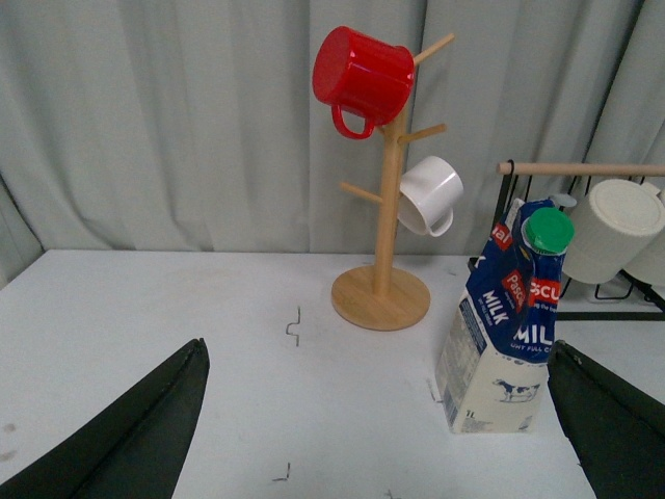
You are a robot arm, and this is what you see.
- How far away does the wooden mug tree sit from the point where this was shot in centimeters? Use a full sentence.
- The wooden mug tree appears at a camera distance of 52 centimetres.
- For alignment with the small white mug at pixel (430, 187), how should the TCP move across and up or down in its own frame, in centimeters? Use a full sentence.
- The gripper should go 10 centimetres to the right and 9 centimetres down.
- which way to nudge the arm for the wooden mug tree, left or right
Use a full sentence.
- Compared with the jaws, the wooden mug tree is off to the right.
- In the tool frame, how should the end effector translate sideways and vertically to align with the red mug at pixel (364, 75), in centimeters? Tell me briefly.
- You'd move 2 centimetres to the right and 3 centimetres up.
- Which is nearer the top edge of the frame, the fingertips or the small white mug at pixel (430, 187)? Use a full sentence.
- The small white mug at pixel (430, 187) is nearer the top of the frame than the fingertips.
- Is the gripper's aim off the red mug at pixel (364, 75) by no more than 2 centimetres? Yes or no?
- No
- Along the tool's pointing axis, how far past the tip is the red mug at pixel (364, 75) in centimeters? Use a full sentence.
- The forward offset of the red mug at pixel (364, 75) from the gripper's fingertips along the tool axis is 29 centimetres.
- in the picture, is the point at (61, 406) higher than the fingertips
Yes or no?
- No.
